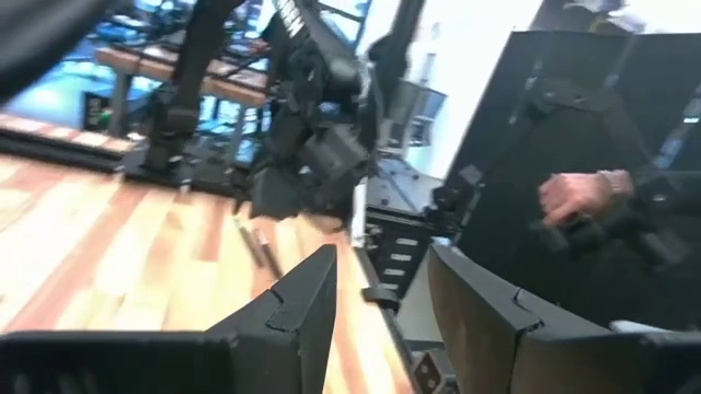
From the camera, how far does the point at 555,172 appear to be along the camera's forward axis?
6.620 feet

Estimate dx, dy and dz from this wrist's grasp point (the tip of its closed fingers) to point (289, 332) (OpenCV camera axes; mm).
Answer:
(-20, 3, -51)

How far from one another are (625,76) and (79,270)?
2220mm

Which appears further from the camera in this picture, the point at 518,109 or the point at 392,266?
the point at 518,109

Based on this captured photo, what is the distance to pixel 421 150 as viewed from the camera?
3.743 m

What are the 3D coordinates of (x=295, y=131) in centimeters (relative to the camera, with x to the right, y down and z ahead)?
(-6.2, -7.4, 38.1)

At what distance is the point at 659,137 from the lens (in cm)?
152.6

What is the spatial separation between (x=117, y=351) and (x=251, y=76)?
2361 mm

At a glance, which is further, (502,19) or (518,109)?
(502,19)

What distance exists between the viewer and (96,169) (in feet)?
2.008

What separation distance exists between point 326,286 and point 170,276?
42.9 centimetres

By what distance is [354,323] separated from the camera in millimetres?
474

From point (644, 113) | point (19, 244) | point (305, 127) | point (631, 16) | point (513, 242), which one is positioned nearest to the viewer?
point (305, 127)

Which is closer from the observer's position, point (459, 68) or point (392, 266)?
point (392, 266)

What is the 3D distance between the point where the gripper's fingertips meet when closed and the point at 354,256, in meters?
0.531

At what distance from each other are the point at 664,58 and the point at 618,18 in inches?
86.42

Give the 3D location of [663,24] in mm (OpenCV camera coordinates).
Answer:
(2647, -1500, 2999)

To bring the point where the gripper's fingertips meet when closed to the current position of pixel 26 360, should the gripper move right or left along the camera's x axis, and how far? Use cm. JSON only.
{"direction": "left", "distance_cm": 4.3}

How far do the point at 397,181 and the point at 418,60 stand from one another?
60.66 inches

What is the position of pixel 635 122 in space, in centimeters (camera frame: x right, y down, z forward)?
(132.1, -36.6, 163.7)

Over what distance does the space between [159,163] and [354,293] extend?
420mm

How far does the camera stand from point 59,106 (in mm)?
2911

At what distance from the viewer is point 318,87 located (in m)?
0.360

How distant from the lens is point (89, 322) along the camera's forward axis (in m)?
0.349

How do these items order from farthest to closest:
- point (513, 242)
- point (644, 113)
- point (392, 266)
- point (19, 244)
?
point (513, 242) > point (644, 113) > point (392, 266) > point (19, 244)

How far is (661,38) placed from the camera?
5.291 ft

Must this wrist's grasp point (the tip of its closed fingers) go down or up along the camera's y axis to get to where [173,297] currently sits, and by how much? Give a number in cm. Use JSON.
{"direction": "down", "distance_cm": 9.5}
